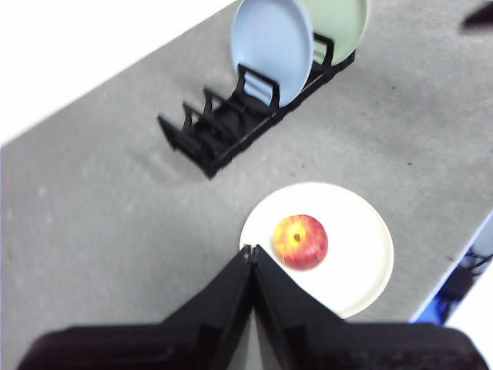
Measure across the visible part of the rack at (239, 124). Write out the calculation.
Physical size: about 13.0 cm
Edges: (237, 68), (279, 120)
Apparent size = sqrt((279 - 237)^2 + (120 - 68)^2) = 67 px
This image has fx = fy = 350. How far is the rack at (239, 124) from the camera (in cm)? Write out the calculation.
Depth = focal length * physical size / apparent size = 350 * 13.0 / 67 = 67.9 cm
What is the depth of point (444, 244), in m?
0.466
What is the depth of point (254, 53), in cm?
65.3
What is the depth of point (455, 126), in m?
0.575
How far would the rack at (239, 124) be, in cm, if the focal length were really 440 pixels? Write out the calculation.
Depth = focal length * physical size / apparent size = 440 * 13.0 / 67 = 85.4 cm
